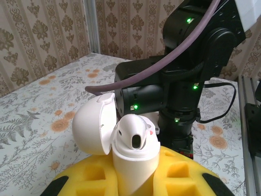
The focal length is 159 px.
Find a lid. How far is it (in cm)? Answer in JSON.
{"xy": [91, 127], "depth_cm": 5.8}
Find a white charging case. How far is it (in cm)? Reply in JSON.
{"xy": [134, 161], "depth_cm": 5.9}
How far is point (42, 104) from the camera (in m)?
0.49
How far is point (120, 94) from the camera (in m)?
0.20
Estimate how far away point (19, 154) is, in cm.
34.7
